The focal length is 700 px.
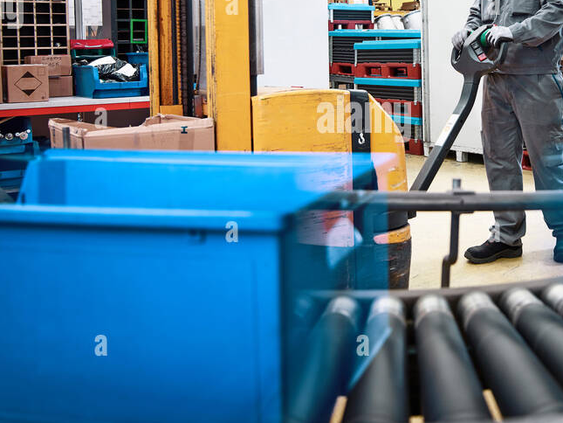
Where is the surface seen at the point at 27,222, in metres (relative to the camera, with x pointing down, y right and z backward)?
(0.01, -0.32, -0.94)

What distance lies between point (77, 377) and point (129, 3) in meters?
5.94

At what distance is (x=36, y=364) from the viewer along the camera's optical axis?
100 centimetres

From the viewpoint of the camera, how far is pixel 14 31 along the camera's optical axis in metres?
5.71

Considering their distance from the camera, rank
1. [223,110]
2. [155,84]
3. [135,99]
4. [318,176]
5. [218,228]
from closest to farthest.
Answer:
[218,228] → [318,176] → [223,110] → [155,84] → [135,99]

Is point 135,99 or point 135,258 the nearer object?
point 135,258

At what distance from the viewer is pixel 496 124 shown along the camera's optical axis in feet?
12.3

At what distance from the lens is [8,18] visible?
5.69 meters

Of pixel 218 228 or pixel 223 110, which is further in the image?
pixel 223 110

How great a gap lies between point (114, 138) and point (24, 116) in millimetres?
2557

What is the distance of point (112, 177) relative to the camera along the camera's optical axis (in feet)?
4.27

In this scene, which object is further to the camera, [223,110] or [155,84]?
[155,84]

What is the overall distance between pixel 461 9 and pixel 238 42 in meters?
3.68

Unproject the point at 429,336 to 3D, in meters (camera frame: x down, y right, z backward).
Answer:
(0.24, 0.29, -1.35)

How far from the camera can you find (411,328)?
1501 millimetres

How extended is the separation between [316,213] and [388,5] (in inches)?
483

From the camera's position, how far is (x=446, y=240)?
14.3 ft

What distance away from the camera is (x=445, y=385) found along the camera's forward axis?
1.15 m

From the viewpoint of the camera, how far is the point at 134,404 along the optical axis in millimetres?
966

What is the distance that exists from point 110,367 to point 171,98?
3716mm

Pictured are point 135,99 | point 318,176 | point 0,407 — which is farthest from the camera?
point 135,99

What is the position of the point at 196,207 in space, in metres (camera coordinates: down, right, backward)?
(-0.01, -0.14, -1.23)

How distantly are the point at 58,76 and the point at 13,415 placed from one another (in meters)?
5.14
